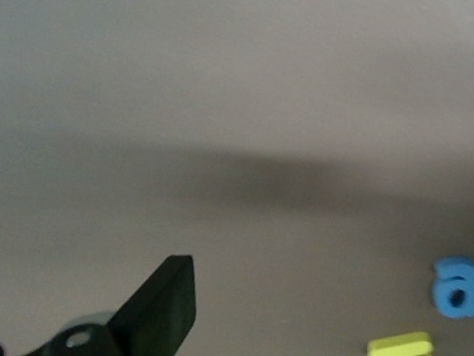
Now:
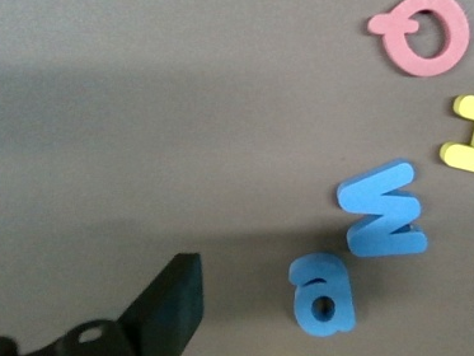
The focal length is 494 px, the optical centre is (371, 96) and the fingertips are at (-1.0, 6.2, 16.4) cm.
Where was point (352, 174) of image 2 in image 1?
out of view
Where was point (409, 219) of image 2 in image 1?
out of view
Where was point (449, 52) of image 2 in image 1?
out of view
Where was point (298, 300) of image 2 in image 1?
[440, 289]
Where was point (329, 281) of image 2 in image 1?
[467, 279]
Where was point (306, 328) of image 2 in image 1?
[441, 310]
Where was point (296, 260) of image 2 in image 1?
[442, 259]
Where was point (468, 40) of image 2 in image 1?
out of view
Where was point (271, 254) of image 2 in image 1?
[422, 252]
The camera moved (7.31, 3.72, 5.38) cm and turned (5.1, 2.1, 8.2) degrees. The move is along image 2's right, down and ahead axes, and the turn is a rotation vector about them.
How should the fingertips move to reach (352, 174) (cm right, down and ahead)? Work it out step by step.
In image 1: out of view, so can't triangulate
Depth by eye ≈ 20.1 cm
Right of the camera = (x - centre x) * depth / focal length = (352 - 371) * 20.1 / 494 = -0.8 cm
Down from the camera = (y - centre y) * depth / focal length = (174 - 96) * 20.1 / 494 = 3.2 cm
Offset = (right, down, depth) - fingertips = (-0.8, 3.2, 20.1) - (-1.0, 6.2, 16.4) = (0.2, -3.0, 3.7) cm
Would closing now pinch that exact spot? no
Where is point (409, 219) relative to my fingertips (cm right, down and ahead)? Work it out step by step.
In image 1: out of view, so can't triangulate
Depth by eye ≈ 19.8 cm
Right of the camera = (x - centre x) * depth / focal length = (409 - 371) * 19.8 / 494 = 1.5 cm
Down from the camera = (y - centre y) * depth / focal length = (219 - 96) * 19.8 / 494 = 4.9 cm
Offset = (right, down, depth) - fingertips = (1.5, 4.9, 19.8) - (-1.0, 6.2, 16.4) = (2.5, -1.3, 3.4) cm
Would closing now pinch that exact spot? no
